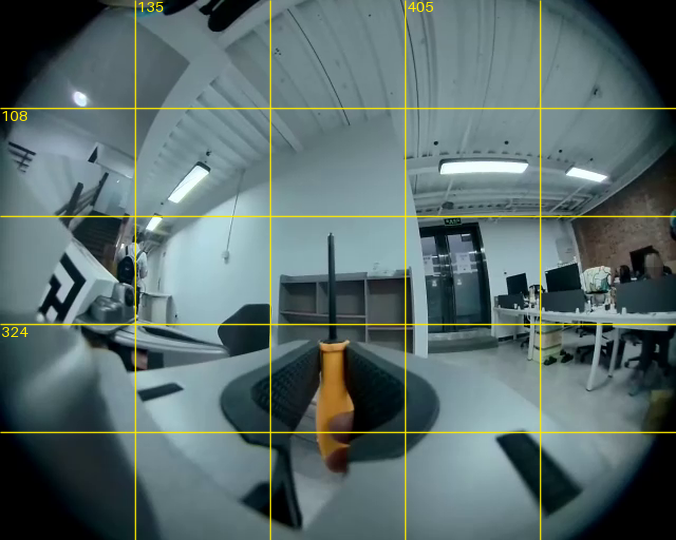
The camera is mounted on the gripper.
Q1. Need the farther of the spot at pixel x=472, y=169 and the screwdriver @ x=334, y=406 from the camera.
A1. The spot at pixel x=472, y=169.

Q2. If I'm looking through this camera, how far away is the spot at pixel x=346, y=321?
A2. 40.0 in.

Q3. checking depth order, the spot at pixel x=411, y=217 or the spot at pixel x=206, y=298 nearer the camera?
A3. The spot at pixel x=411, y=217.

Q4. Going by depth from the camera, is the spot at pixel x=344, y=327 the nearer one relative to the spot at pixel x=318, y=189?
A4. Yep.

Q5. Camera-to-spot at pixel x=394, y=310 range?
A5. 36.1 in.

